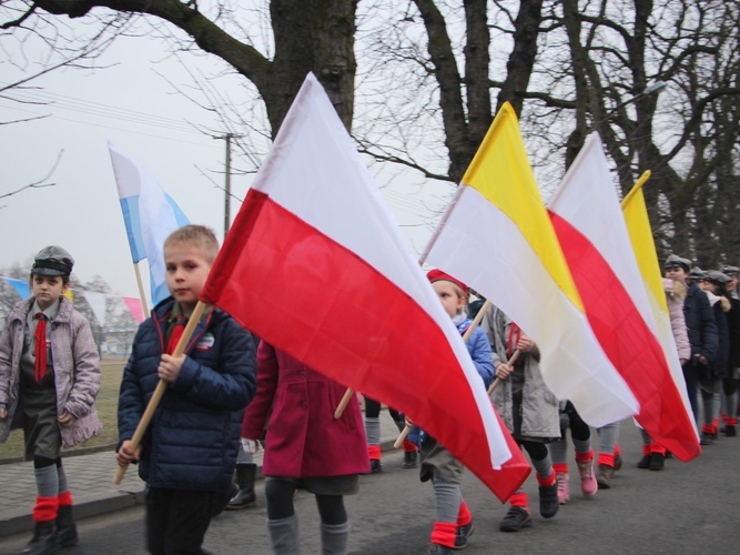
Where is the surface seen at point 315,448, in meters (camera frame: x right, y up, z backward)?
(-0.25, -0.78, -3.99)

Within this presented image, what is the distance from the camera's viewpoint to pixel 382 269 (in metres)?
3.61

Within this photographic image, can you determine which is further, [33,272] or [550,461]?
[550,461]

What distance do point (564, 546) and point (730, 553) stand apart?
977 millimetres

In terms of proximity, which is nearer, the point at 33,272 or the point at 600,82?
the point at 33,272

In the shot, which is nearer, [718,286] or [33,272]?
[33,272]

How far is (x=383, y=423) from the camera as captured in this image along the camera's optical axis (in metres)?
12.5

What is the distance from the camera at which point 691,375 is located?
9.62m

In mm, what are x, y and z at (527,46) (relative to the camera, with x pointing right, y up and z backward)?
(2278, 3345, -12700)

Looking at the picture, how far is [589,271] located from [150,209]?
3081mm

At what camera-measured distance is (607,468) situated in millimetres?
7586

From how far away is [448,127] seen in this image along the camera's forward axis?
516 inches

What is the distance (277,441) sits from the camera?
13.2 ft

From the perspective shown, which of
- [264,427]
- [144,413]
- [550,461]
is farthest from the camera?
[550,461]

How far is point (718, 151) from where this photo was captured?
22752mm

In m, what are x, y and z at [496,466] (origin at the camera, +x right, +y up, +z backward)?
(0.49, -0.74, -3.42)

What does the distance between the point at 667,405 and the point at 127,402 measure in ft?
10.2

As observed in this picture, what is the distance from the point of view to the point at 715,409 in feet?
34.7

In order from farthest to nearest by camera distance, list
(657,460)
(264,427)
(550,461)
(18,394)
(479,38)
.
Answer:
(479,38) > (657,460) > (550,461) > (18,394) > (264,427)

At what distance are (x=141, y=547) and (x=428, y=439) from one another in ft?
6.30

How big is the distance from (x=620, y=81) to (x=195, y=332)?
1997 centimetres

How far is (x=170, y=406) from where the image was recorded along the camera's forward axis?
3.55 m

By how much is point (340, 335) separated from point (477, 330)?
1.89m
